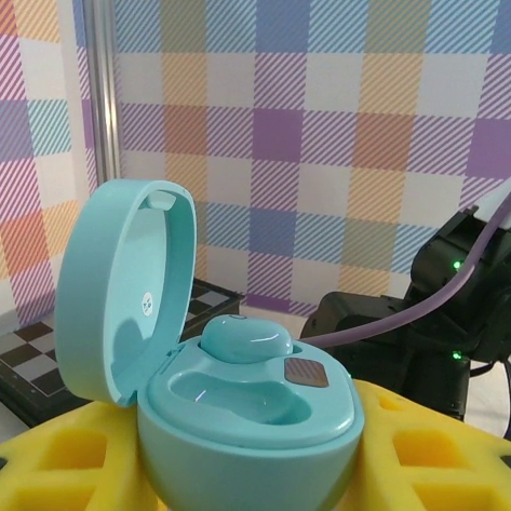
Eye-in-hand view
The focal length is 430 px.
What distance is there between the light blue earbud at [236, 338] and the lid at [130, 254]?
0.027 m
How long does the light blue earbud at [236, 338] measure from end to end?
0.019 m
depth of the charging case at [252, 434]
0.058 m
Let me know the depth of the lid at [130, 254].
0.081 m
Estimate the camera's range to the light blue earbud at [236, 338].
0.086 m
